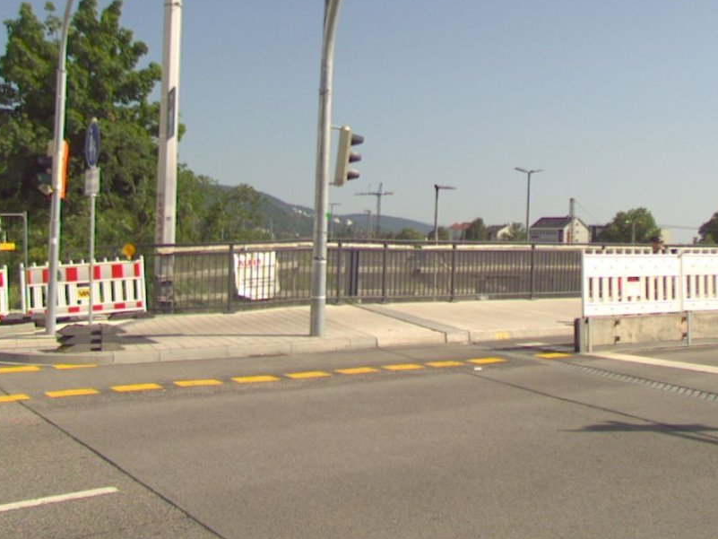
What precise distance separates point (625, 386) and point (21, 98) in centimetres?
2789

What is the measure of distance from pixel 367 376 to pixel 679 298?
6134mm

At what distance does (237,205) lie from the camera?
27.0 metres

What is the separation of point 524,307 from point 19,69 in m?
21.1

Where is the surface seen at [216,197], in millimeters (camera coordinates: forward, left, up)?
(26958, 4341, 2130)

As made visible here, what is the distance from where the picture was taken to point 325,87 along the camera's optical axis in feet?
44.4

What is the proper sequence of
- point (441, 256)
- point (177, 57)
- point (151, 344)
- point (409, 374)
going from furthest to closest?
point (441, 256) → point (177, 57) → point (151, 344) → point (409, 374)

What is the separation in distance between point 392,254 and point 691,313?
726cm

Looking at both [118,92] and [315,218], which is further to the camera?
[118,92]

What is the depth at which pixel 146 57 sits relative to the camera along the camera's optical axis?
33668 mm

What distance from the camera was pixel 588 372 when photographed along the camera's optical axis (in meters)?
11.6

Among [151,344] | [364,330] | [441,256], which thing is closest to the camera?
[151,344]

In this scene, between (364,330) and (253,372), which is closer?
(253,372)

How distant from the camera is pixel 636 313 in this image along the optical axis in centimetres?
1399

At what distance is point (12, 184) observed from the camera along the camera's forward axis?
30438 mm

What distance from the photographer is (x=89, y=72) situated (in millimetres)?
32326

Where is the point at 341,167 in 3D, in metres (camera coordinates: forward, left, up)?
(13.69, 0.28, 1.53)

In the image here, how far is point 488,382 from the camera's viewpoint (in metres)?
10.7

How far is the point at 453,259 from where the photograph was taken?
2080 cm

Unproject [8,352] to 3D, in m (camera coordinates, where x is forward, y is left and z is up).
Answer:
(12.98, 5.14, -1.17)

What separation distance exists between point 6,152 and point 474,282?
17697 millimetres

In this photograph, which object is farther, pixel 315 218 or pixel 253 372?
pixel 315 218

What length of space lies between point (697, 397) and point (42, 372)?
7.61 meters
